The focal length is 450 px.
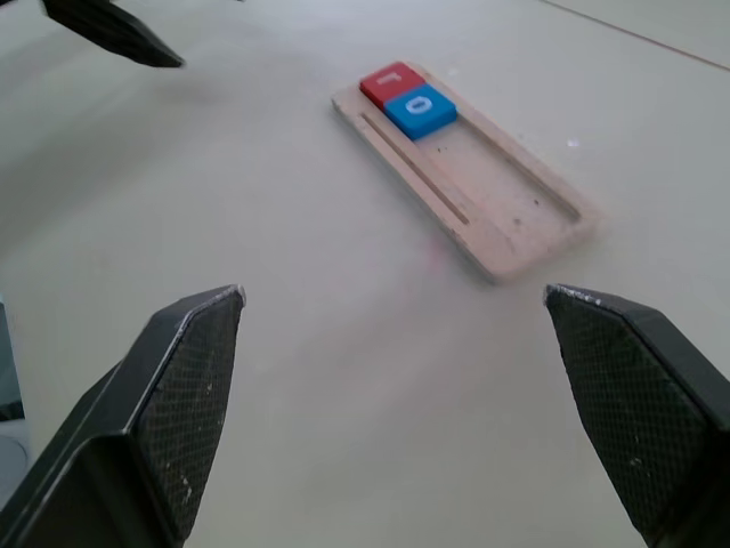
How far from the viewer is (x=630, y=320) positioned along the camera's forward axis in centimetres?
7.3

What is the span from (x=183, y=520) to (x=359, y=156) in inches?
8.44

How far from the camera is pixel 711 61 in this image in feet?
0.779

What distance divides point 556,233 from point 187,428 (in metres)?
0.174

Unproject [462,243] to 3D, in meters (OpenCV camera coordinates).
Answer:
(0.045, -0.013, 0.200)

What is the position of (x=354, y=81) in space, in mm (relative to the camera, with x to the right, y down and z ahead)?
(-4, -126, 297)

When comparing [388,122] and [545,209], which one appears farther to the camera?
[388,122]

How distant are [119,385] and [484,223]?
0.173 metres

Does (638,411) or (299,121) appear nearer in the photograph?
(638,411)

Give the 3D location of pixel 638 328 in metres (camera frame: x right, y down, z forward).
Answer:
(0.044, 0.009, 0.071)

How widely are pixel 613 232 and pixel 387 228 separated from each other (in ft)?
0.322

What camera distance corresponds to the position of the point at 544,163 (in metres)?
0.220

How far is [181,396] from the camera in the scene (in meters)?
0.067

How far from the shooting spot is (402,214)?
8.73 inches

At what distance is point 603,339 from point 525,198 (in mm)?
143

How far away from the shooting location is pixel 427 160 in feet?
0.765

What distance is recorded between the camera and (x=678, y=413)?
60 mm

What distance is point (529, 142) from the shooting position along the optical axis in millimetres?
231

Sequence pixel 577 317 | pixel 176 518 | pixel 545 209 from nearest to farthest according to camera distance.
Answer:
1. pixel 176 518
2. pixel 577 317
3. pixel 545 209

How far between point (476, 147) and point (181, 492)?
214 millimetres

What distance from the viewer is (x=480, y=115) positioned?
0.804 feet

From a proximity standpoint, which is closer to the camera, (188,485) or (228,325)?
(188,485)

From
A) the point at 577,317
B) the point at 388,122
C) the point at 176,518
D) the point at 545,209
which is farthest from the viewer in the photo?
the point at 388,122
